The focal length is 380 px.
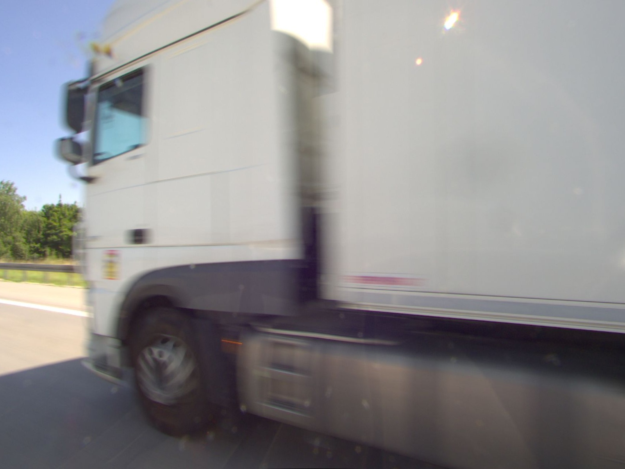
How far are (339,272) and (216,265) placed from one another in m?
0.99

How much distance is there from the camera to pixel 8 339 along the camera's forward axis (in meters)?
6.15

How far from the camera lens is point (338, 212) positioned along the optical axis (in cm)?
221

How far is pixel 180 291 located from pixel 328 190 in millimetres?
1411

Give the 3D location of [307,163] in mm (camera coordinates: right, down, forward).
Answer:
(-30, -415, 2331)

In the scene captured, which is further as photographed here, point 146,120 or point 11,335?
point 11,335

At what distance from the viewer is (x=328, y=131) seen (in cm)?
226

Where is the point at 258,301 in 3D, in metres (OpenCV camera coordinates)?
(-0.35, 0.41, 2.45)

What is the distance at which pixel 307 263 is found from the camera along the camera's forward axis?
7.46 ft

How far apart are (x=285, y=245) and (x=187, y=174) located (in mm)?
1031

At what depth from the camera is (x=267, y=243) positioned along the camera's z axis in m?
2.44

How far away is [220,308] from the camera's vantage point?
2.62 metres

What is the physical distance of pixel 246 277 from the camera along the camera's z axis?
8.22 ft

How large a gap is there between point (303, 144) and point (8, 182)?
70.5 meters

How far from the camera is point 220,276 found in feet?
8.67

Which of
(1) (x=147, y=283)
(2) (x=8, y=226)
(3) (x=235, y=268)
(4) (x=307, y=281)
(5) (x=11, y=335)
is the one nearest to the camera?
(4) (x=307, y=281)

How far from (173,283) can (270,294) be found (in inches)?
38.4

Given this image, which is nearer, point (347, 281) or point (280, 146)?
point (347, 281)

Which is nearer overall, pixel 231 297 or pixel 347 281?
pixel 347 281

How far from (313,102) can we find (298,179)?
45cm

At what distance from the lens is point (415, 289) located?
1.93m

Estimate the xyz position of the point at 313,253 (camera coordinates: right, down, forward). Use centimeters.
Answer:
(0, 11, 227)

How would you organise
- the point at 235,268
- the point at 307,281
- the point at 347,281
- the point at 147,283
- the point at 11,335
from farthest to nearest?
the point at 11,335 → the point at 147,283 → the point at 235,268 → the point at 307,281 → the point at 347,281
